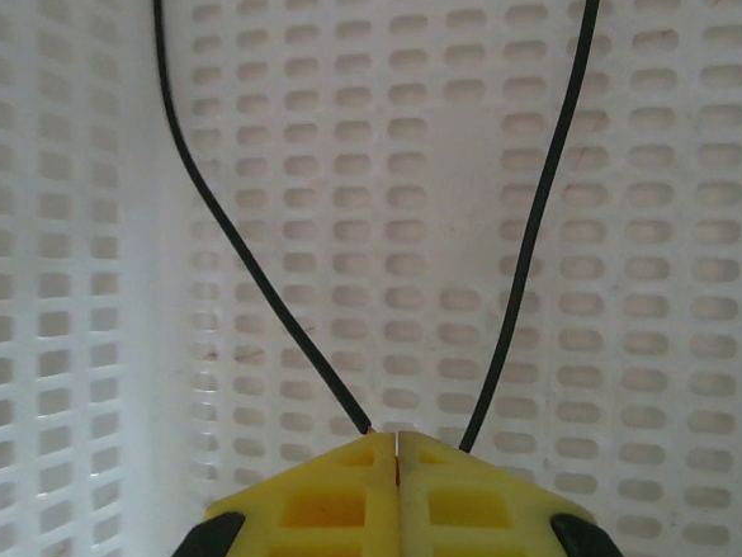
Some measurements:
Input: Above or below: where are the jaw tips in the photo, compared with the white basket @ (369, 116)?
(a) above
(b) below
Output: b
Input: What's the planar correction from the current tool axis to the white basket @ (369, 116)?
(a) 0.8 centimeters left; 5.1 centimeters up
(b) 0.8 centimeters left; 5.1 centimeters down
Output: a
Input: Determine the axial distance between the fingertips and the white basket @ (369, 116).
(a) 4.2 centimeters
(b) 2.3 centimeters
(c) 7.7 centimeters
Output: c
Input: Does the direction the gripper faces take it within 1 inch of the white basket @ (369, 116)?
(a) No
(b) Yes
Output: a
